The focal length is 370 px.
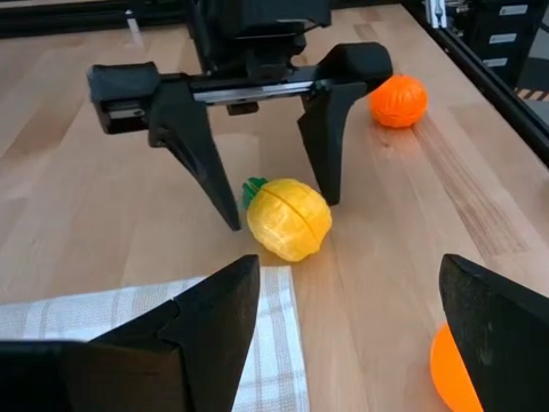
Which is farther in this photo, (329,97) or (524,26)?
(524,26)

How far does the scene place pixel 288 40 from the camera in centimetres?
21.8

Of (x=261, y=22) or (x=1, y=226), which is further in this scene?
(x=1, y=226)

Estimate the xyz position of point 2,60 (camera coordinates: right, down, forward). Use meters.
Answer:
(-0.358, -0.193, 0.527)

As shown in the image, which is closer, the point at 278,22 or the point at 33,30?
the point at 278,22

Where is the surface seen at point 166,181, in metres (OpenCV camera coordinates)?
(-0.089, -0.020, 0.317)

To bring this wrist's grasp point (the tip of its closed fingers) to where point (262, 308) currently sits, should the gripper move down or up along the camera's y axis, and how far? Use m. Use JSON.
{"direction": "down", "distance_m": 0.039}

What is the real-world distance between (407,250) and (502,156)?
0.458 feet

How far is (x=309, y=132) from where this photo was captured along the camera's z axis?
10.28 inches

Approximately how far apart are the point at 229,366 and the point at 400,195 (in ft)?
0.724

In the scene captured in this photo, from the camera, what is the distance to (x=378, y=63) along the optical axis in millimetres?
238

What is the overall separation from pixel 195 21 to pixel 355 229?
0.169 metres

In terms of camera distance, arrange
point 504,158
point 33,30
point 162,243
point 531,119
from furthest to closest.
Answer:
point 33,30 > point 531,119 > point 504,158 > point 162,243

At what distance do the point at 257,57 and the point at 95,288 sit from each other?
0.578ft

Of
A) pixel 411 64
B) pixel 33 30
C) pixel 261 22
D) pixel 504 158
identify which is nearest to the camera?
pixel 261 22

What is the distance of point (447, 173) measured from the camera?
28.8 centimetres

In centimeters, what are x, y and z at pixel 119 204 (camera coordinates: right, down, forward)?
(-12.1, -0.1, 30.3)

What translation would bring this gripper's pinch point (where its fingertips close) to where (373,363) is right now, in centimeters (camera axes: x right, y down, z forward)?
(3.1, 6.3, 8.2)

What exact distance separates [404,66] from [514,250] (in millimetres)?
274

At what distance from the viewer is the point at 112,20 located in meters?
0.580

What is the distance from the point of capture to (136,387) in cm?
5.3

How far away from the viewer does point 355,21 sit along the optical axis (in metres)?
0.534

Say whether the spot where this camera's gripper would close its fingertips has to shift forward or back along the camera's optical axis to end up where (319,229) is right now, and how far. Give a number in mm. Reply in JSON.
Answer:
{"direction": "forward", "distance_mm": 115}

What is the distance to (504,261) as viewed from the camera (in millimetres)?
223

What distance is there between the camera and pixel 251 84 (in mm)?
226

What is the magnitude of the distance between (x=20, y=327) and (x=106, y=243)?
0.234ft

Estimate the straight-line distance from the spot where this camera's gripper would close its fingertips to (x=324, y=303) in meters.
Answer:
0.118
